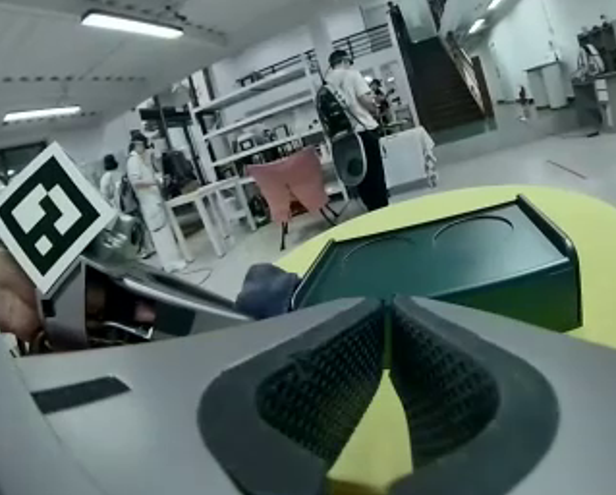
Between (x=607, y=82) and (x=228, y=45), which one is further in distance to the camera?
(x=228, y=45)

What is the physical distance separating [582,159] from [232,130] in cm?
440.5

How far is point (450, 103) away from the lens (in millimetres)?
3780

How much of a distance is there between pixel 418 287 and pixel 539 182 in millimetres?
2574

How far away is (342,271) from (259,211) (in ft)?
13.732

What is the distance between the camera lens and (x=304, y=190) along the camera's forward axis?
2775 millimetres

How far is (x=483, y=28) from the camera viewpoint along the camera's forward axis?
3157 mm

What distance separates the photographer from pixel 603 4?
141.0cm

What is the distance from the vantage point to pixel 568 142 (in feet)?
7.852

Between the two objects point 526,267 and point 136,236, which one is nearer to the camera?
point 526,267

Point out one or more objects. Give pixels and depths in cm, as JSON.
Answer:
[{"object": "box", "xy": [448, 260], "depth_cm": 25.5}]

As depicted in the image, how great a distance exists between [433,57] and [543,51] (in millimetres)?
1919

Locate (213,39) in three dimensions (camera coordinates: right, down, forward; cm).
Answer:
(-156.5, -287.3, 361.9)

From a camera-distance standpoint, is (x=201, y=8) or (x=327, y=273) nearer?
(x=327, y=273)

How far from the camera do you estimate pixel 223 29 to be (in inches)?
142.60

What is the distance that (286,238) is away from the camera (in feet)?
11.031

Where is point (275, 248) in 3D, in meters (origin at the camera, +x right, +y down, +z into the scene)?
(-0.346, 0.014, 3.230)

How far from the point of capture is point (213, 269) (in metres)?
3.295
